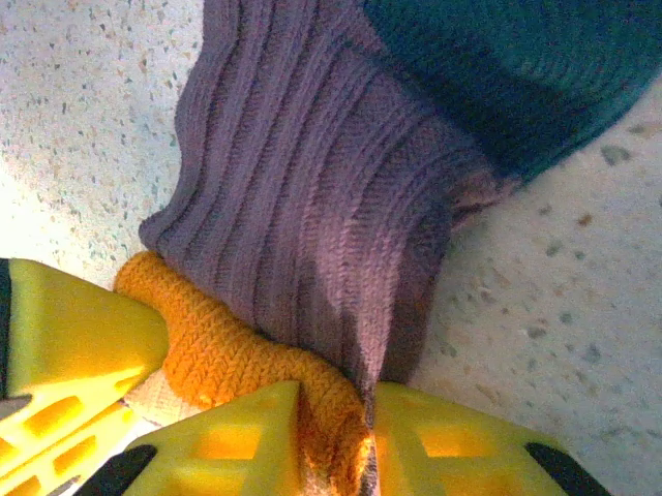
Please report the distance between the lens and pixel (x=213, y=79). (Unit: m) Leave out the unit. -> 0.093
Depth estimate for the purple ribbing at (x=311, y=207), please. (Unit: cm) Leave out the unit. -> 7.9
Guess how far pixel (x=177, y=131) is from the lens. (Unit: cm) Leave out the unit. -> 10.2
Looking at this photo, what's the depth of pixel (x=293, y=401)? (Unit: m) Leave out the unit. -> 0.080
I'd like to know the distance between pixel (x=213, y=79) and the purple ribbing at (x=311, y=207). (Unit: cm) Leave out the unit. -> 4.1
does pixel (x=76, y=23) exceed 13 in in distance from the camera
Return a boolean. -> False
